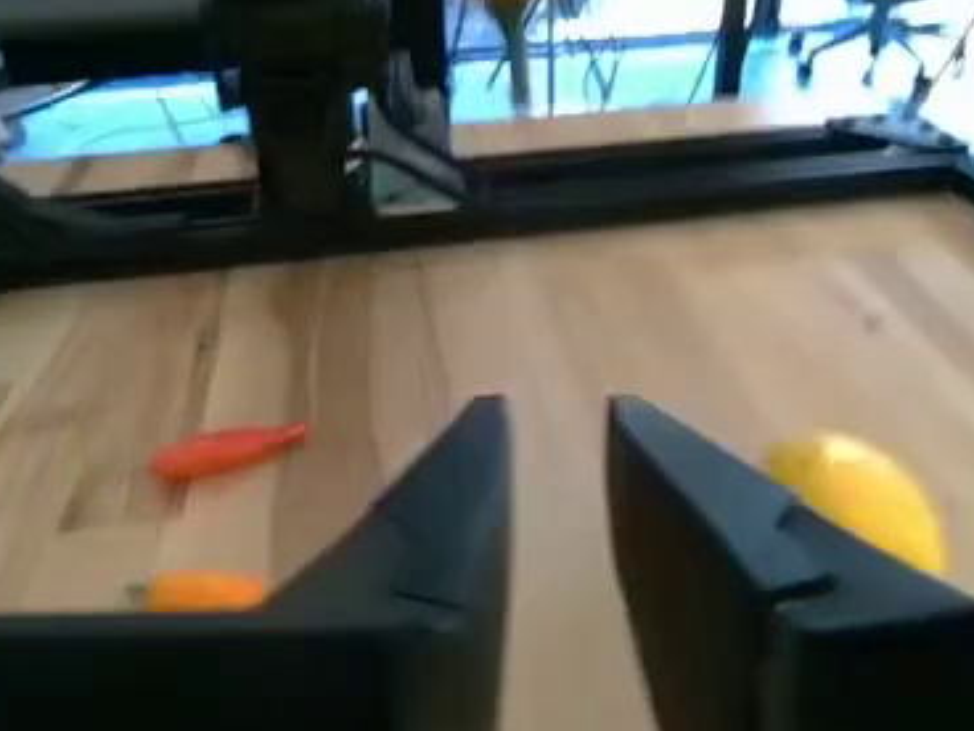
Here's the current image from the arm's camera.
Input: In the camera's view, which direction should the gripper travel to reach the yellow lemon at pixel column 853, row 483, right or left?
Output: Right
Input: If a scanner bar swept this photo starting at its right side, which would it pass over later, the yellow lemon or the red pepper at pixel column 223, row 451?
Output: The red pepper
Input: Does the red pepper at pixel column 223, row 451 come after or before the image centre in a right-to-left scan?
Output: After
